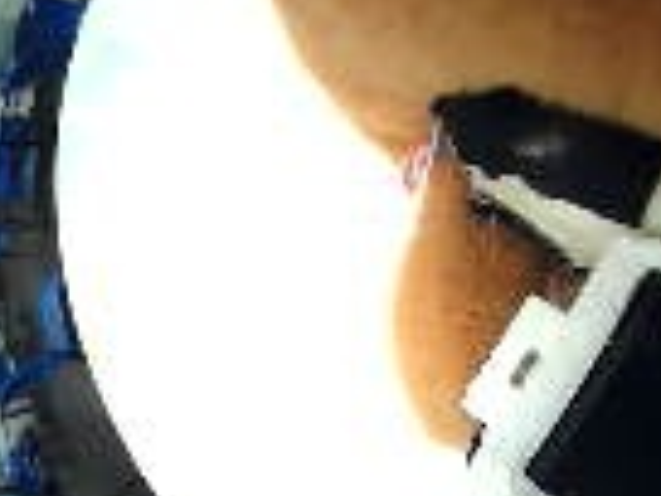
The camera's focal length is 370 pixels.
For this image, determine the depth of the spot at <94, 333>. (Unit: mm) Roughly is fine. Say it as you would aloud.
Two hundred eighty-nine millimetres.
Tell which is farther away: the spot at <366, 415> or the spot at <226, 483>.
The spot at <226, 483>.
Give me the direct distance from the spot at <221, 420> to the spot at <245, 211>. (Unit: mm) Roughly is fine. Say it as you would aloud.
One hundred one millimetres.
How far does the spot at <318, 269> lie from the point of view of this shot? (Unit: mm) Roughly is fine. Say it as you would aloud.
One hundred thirty-one millimetres.
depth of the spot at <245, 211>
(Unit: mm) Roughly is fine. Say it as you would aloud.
One hundred fifty-eight millimetres.
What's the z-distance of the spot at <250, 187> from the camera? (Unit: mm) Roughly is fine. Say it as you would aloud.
One hundred fifty-seven millimetres.
